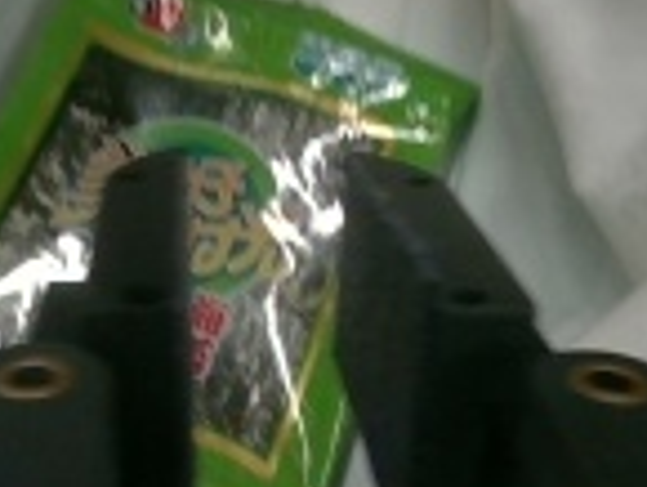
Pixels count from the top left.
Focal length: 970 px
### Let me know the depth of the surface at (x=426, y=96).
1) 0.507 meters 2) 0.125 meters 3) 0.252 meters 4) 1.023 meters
3) 0.252 meters

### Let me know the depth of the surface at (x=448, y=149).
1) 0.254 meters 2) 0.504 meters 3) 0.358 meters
1) 0.254 meters

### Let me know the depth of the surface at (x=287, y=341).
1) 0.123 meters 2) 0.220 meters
2) 0.220 meters

